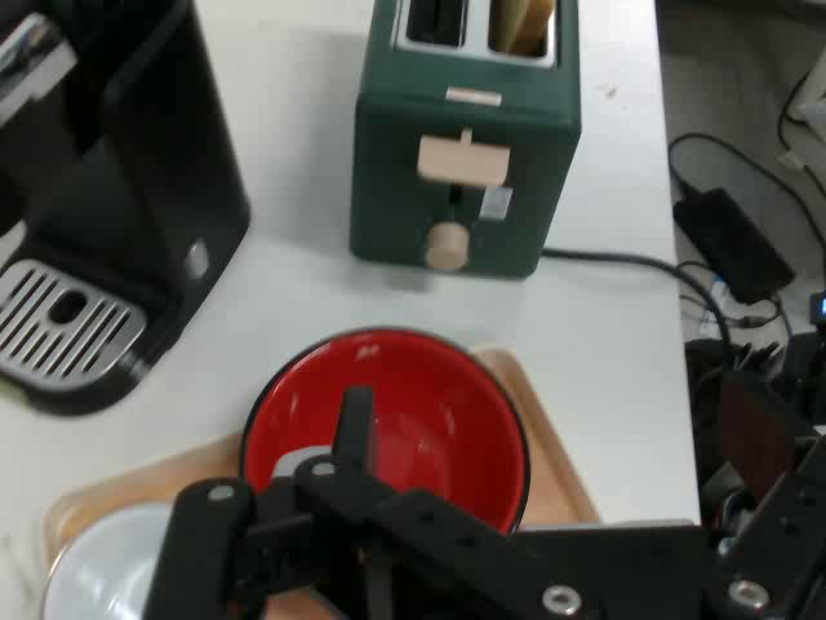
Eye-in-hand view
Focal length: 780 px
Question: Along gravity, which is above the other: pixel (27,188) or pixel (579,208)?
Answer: pixel (27,188)

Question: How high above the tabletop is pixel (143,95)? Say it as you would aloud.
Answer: one hundred seventy-five millimetres

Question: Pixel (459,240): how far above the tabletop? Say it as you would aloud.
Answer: fifty-eight millimetres

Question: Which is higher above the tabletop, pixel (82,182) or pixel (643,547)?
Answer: pixel (643,547)

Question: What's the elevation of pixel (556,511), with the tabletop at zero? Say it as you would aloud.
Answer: zero millimetres

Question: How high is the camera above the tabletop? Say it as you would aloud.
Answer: four hundred sixty-one millimetres

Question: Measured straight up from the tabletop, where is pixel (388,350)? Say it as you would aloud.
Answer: fifty-six millimetres

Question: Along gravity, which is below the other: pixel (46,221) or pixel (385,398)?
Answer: pixel (385,398)

